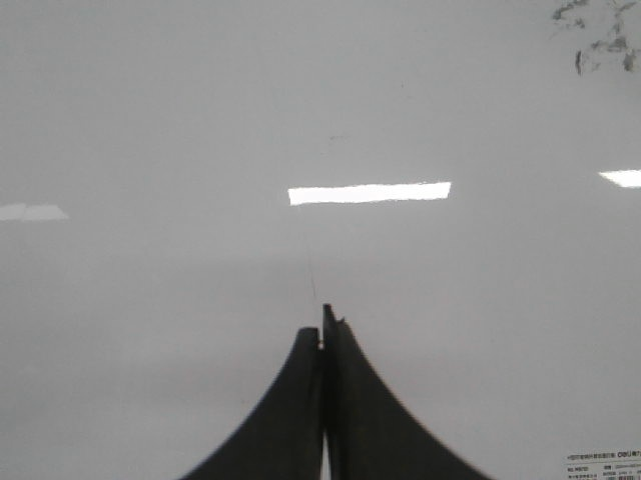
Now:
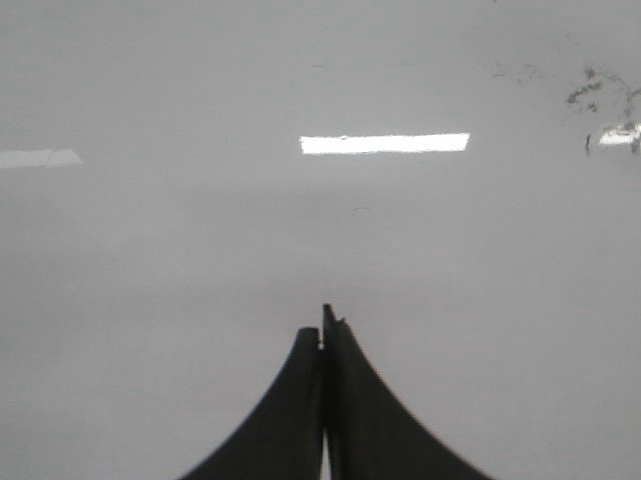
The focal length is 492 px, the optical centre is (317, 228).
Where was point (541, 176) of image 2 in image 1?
[531, 97]
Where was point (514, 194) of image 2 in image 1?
[503, 117]
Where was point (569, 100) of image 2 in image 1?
[554, 16]
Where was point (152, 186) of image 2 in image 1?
[105, 118]
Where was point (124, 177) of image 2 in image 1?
[74, 109]
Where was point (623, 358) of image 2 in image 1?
[637, 300]
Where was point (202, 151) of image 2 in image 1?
[161, 78]
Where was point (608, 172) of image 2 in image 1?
[602, 91]
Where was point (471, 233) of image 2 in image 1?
[458, 162]
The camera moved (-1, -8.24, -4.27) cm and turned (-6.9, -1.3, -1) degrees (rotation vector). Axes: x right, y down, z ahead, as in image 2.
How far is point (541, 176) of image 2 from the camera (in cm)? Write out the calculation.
Match in image 1: (531, 97)
Lens distortion: small
With the camera's turn undone = (531, 97) rotated by (6.9, 1.3, 1) degrees = (556, 33)
Shift in y = 33 − 176 = -143 px
Pixels from centre = 33 − 228 = -195 px
Depth = (focal length × move down − pixels from centre × move ahead) ÷ shift = (492 × (-8.24) − (-195) × (-4.27)) ÷ (-143) = (-4054.08 − 832.65) ÷ (-143) = -4886.73 ÷ (-143) = 34.2 cm
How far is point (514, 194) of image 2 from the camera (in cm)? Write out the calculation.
Match in image 1: (503, 117)
Lens distortion: small
With the camera's turn undone = (503, 117) rotated by (6.9, 1.3, 1) degrees = (525, 55)
Shift in y = 55 − 194 = -139 px
Pixels from centre = 55 − 228 = -173 px
Depth = (focal length × move down − pixels from centre × move ahead) ÷ shift = (492 × (-8.24) − (-173) × (-4.27)) ÷ (-139) = (-4054.08 − 738.71) ÷ (-139) = -4792.79 ÷ (-139) = 34.5 cm
